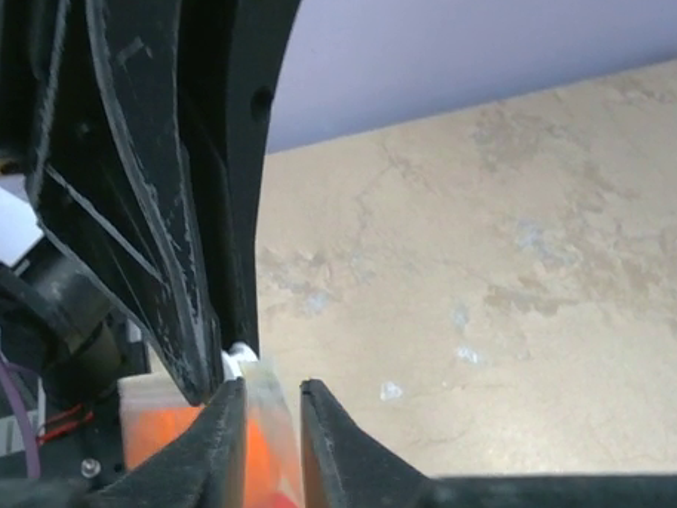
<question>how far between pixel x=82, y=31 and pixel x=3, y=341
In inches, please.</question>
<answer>About 13.1 in.</answer>
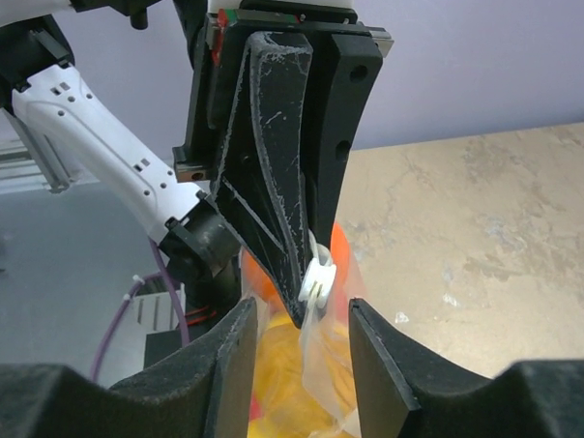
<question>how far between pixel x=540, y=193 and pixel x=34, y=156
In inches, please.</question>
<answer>About 31.3 in.</answer>
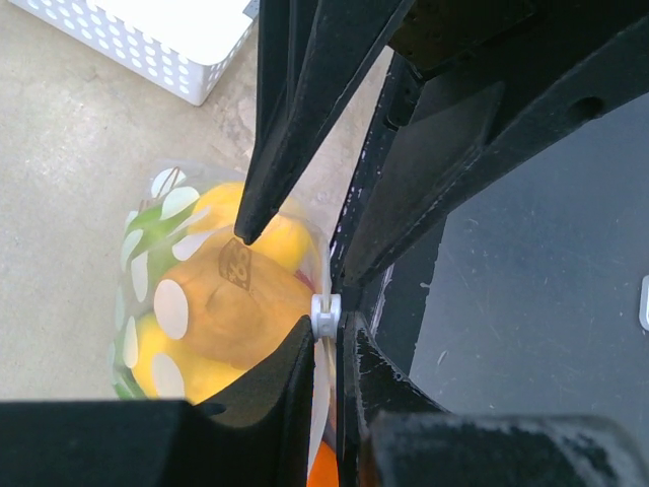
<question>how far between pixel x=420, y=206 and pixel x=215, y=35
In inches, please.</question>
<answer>About 16.3 in.</answer>
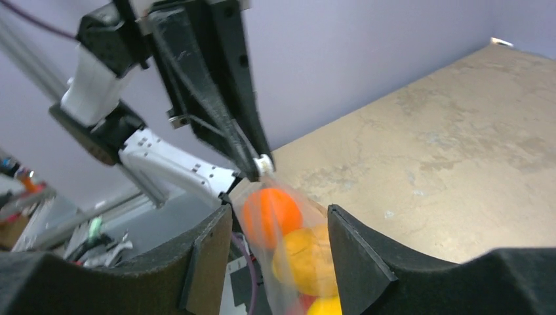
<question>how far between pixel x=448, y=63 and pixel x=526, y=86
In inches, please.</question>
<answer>About 9.3 in.</answer>
